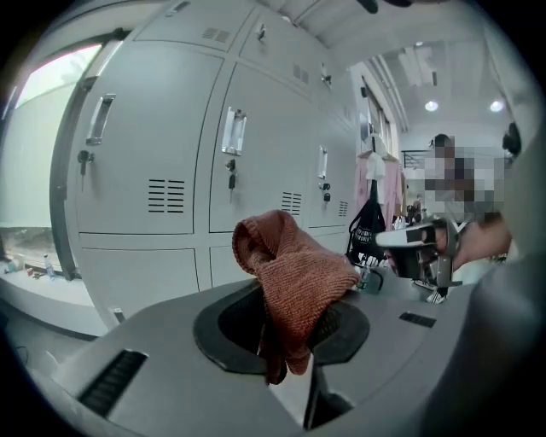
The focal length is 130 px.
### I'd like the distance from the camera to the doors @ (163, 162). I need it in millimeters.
The depth is 181 mm.

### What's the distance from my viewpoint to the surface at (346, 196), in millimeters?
478 mm from the camera.

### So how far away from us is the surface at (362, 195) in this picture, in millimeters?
The camera is 1336 mm from the surface at (362, 195).

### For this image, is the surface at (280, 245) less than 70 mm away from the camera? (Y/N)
N.

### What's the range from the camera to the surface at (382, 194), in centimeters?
102.6 cm, roughly.

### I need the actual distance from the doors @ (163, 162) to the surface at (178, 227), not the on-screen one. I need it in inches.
4.9 in or so.

